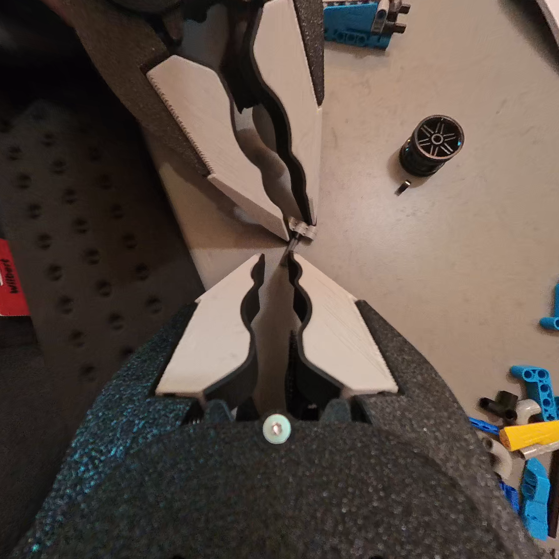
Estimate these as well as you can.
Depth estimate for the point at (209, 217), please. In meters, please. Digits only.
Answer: 0.16
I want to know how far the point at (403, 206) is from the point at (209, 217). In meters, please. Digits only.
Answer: 0.13
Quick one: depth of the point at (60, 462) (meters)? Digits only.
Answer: 0.13
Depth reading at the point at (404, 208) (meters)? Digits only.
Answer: 0.16
